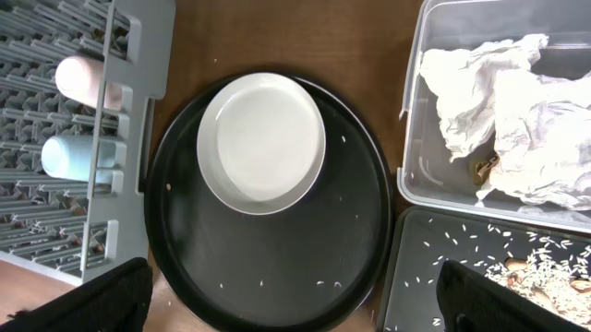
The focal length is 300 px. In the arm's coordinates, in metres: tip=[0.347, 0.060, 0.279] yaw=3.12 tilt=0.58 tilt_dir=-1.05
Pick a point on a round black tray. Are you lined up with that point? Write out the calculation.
Round black tray: pixel (275, 272)
Going straight down, the gripper lands at: (368, 207)
Error right in the image ~ -0.123 m
Error up in the image ~ -0.092 m
Image right, in the arm's axes = (cos(yaw), sin(yaw)) = (cos(3.12), sin(3.12)) = (-1.000, 0.022)
Image up, in the arm's axes = (-sin(yaw), cos(yaw)) = (-0.022, -1.000)
Move = error right * image right + error up * image up = -0.123 * (-1.000, 0.022) + (-0.092) * (-0.022, -1.000) = (0.125, 0.089) m
Target = tip + move = (0.347, 0.060) + (0.125, 0.089) = (0.472, 0.149) m
Distance to move = sqrt(0.125**2 + 0.089**2) = 0.153 m
Lined up (within 0.02 m)? 0.153 >= 0.02, so no
